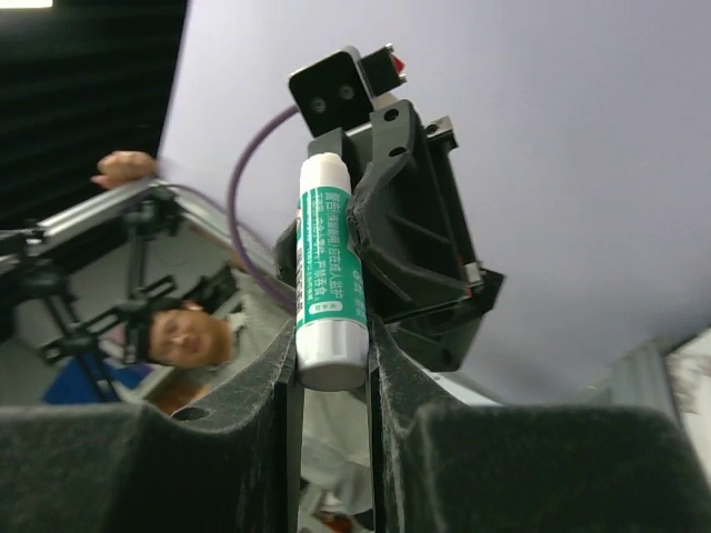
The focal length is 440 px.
### How much farther into the scene does pixel (622, 279) lie than pixel (560, 30)? Report lengths in m. Roughly is fine. Use a full sentence.
The distance from the camera to pixel (622, 279) exceeds that to pixel (560, 30) by 0.13m.

### How much farther into the scene does pixel (471, 130) lie than pixel (429, 363)? Report lengths in m. Roughly is fine. Use a full sentence.
The distance from the camera to pixel (471, 130) exceeds that to pixel (429, 363) by 0.28m.

### How much farther into the scene does pixel (476, 193) lie than pixel (373, 385)? Report lengths in m. Roughly is fine. Use a full sentence.
The distance from the camera to pixel (476, 193) exceeds that to pixel (373, 385) by 0.56m.

### From where this photo was taken, how far away is pixel (400, 53)? Report lengths in m. Roughly is fine. Use a full sentence.
The camera is separated from pixel (400, 53) by 0.59m.

### Can you measure pixel (400, 53) to pixel (476, 193)? Report lengths in m. Roughly is fine. Use a full sentence.
The vector from pixel (400, 53) to pixel (476, 193) has a length of 0.23m.

### Determine the distance from pixel (560, 30) to pixel (429, 363). Report lengths in m. Roughly is fine. Use a full sentence.
The 3D distance between pixel (560, 30) and pixel (429, 363) comes to 0.45m.

